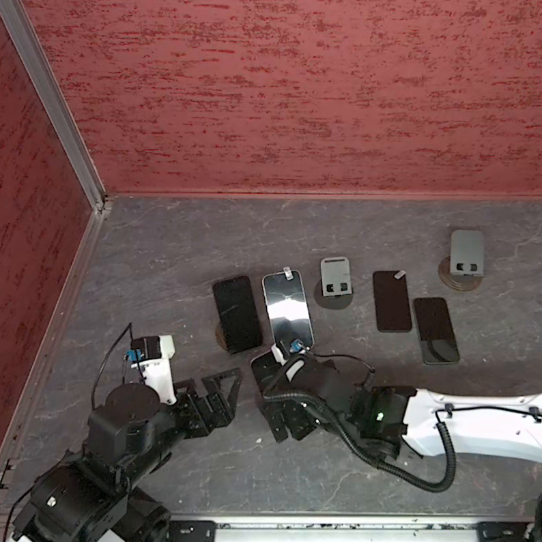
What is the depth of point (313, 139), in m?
1.12
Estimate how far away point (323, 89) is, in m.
1.02
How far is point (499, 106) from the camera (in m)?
1.06
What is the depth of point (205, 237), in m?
1.16
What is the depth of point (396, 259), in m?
1.12
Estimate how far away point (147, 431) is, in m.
0.54
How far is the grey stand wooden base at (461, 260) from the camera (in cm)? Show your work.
Endpoints: (461, 228), (461, 292)
Actual size: about 13.9 cm
Size in the image = 292 - 228 = 64 px
Focal length: about 490 px
Depth = focal length * actual size / size in the image = 490 * 13.9 / 64 = 106.4 cm
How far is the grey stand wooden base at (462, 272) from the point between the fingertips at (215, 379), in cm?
55.9
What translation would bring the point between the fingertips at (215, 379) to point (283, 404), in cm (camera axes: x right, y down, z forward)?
10.3, 3.0, -2.2
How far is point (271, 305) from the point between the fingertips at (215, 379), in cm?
20.4
